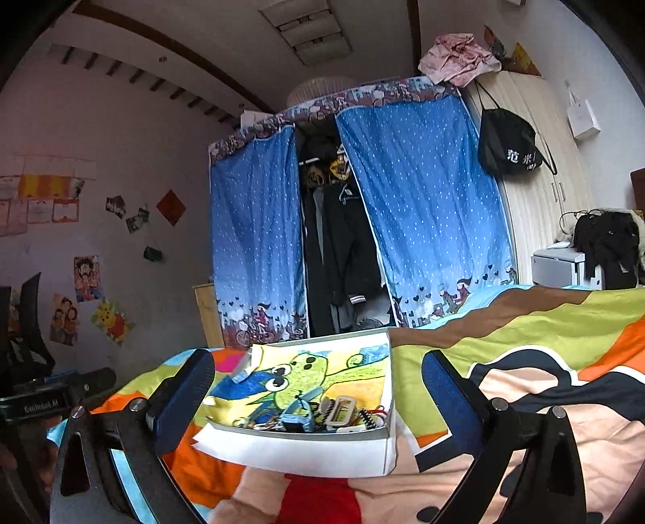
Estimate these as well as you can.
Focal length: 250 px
Estimate the real-world distance between pixel x=231, y=250 and pixel x=290, y=113.
=> 0.88 meters
Is pixel x=132, y=176 more in the foreground than pixel x=168, y=146?
=> yes
How much farther into the scene does pixel x=357, y=307 lie than pixel x=189, y=395?
=> 1.28 meters
